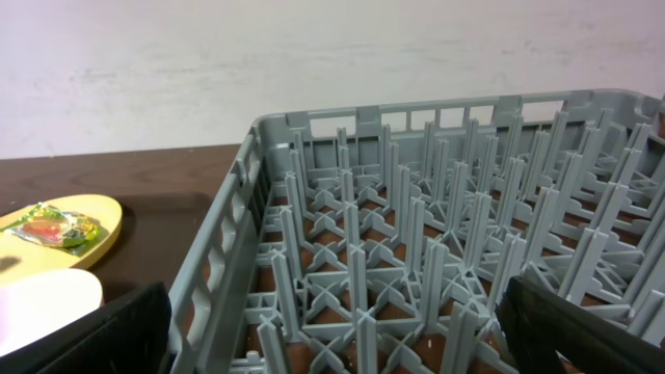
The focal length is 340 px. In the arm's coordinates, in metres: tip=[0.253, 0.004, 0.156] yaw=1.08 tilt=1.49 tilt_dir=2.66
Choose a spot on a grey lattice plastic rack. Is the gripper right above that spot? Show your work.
Grey lattice plastic rack: pixel (375, 226)
Where the gripper would land: below the picture
Offset right in the picture: about 0.036 m
Offset up in the picture: about 0.240 m
Picture right, in the arm's axes = (cos(yaw), sin(yaw)) = (cos(1.08), sin(1.08)) = (0.471, 0.882)
Picture up, in the arm's axes = (-sin(yaw), cos(yaw)) = (-0.882, 0.471)
Move = offset right * picture right + offset up * picture up = 0.036 * (0.471, 0.882) + 0.240 * (-0.882, 0.471) = (-0.195, 0.145) m
Target = tip + move = (0.253, 0.004) + (-0.195, 0.145) = (0.058, 0.149) m
Length of the move = sqrt((-0.195)^2 + 0.145^2) = 0.243 m
Lined up (within 0.02 m)? 0.243 >= 0.02, so no
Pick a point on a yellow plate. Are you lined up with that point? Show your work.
Yellow plate: pixel (28, 259)
Where the gripper would land: below the picture
Offset right in the picture: about -0.356 m
Offset up in the picture: about 0.221 m
Picture right, in the arm's axes = (cos(yaw), sin(yaw)) = (cos(1.08), sin(1.08)) = (0.471, 0.882)
Picture up, in the arm's axes = (-sin(yaw), cos(yaw)) = (-0.882, 0.471)
Move = offset right * picture right + offset up * picture up = -0.356 * (0.471, 0.882) + 0.221 * (-0.882, 0.471) = (-0.363, -0.210) m
Target = tip + move = (0.253, 0.004) + (-0.363, -0.210) = (-0.110, -0.206) m
Length of the move = sqrt((-0.363)^2 + (-0.210)^2) = 0.419 m
Lined up (within 0.02 m)? 0.419 >= 0.02, so no
